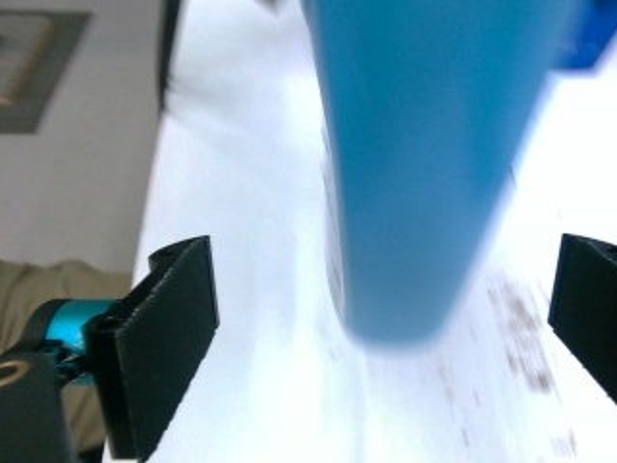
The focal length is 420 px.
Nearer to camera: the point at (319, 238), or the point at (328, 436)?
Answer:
point at (328, 436)
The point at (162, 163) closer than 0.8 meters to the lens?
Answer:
yes
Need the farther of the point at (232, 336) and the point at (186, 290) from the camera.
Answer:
point at (232, 336)
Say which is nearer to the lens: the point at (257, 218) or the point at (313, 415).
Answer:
point at (313, 415)
